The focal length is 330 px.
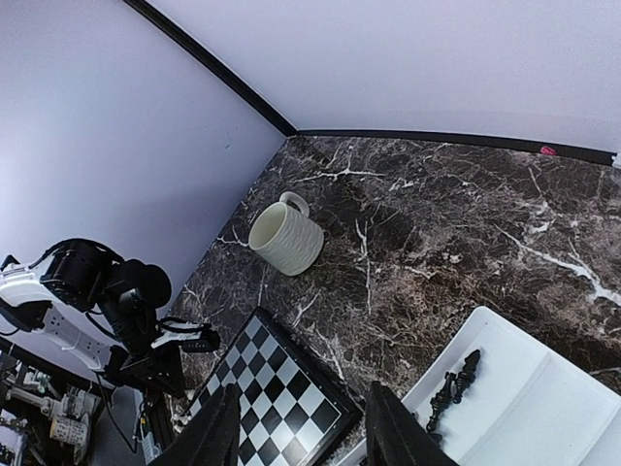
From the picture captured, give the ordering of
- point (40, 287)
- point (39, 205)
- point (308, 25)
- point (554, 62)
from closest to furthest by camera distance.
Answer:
point (554, 62) < point (40, 287) < point (308, 25) < point (39, 205)

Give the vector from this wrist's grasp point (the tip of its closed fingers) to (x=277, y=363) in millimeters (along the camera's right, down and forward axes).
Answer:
(-35, 130, 350)

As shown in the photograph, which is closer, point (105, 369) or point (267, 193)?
point (105, 369)

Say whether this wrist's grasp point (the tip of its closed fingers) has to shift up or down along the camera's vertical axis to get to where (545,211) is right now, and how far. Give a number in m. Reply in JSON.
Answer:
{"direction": "up", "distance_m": 0.077}

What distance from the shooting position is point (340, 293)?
1.508 feet

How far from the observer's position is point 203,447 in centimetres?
6.3

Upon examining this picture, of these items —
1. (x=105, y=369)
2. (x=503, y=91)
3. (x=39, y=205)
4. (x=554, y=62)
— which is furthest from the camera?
(x=39, y=205)

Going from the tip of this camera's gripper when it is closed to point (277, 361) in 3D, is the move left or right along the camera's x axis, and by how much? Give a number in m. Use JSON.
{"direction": "left", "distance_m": 0.035}

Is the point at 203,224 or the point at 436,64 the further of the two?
the point at 203,224

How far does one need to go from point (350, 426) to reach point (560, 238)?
0.988ft

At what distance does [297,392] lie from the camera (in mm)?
389

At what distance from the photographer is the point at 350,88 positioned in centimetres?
56.6

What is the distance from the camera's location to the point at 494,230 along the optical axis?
1.099 ft

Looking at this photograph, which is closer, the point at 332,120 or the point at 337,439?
the point at 337,439

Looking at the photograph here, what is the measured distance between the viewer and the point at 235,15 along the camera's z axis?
1.762 feet

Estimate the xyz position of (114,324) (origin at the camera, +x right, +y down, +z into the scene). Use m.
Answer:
(-0.263, 0.127, 0.405)

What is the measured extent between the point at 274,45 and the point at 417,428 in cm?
66.0

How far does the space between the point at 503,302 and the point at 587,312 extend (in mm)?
89

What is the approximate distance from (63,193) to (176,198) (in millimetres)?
314

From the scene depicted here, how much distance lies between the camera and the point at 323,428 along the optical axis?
33.3cm

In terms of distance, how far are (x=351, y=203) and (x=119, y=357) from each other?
0.598 metres

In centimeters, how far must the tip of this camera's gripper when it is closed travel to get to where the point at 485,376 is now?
25.0

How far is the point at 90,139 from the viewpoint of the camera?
71.0 centimetres

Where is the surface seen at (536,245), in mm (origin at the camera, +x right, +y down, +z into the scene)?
(245, 12, 288)

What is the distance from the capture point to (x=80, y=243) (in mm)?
390

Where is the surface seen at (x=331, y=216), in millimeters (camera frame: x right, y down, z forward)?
(51, -31, 570)

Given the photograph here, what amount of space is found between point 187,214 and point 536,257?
2.697ft
